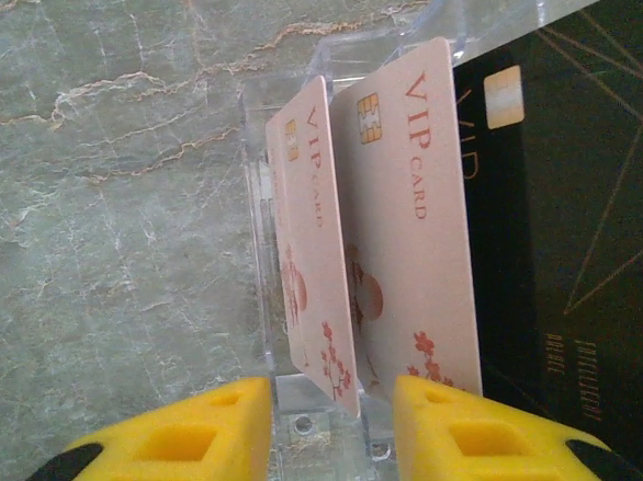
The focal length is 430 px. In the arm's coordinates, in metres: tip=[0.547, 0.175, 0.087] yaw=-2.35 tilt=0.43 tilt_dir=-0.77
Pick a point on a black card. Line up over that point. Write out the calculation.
Black card: pixel (573, 216)
Going straight down, the gripper lands at: (332, 372)
Gap right in the image ≈ 0.038 m
Gap up in the image ≈ 0.038 m
Image right, in the arm's axes = (cos(yaw), sin(yaw)) = (cos(-2.35), sin(-2.35)) = (-0.703, -0.711)
Image up, in the arm's axes = (-sin(yaw), cos(yaw)) = (0.711, -0.703)
Move = gap right × image right + gap up × image up = 0.038 × (-0.703, -0.711) + 0.038 × (0.711, -0.703) = (0.000, -0.054) m
Target = tip + move = (0.547, 0.175) + (0.000, -0.054) = (0.547, 0.121) m
Distance to move = √(0.000² + (-0.054)²) = 0.054 m
Lined up already (within 0.02 m)? 0.054 ≥ 0.02, so no
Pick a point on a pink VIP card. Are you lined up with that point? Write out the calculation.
Pink VIP card: pixel (309, 260)
Going straight down, the gripper lands at: (332, 372)
Gap right in the image ≈ -0.006 m
Gap up in the image ≈ 0.028 m
Image right, in the arm's axes = (cos(yaw), sin(yaw)) = (cos(-2.35), sin(-2.35)) = (-0.703, -0.711)
Image up, in the arm's axes = (-sin(yaw), cos(yaw)) = (0.711, -0.703)
Move = gap right × image right + gap up × image up = -0.006 × (-0.703, -0.711) + 0.028 × (0.711, -0.703) = (0.024, -0.015) m
Target = tip + move = (0.547, 0.175) + (0.024, -0.015) = (0.571, 0.160) m
Distance to move = √(0.024² + (-0.015)²) = 0.028 m
Lined up (within 0.02 m)? 0.028 ≥ 0.02, so no
